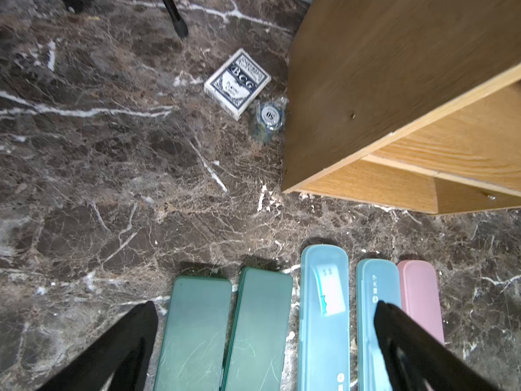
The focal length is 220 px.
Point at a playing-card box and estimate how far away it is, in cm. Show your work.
Location: (236, 83)
Edges: (220, 67), (255, 98)
Size in the image = sqrt((255 - 220)**2 + (98 - 67)**2) = 47 px
True size ~ 6.8 cm
Distance from the camera = focal length * true size / size in the image = 220 * 6.8 / 47 = 31.8 cm
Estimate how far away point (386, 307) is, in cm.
9.2
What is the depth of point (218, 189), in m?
0.32
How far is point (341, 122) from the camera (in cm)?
21.3
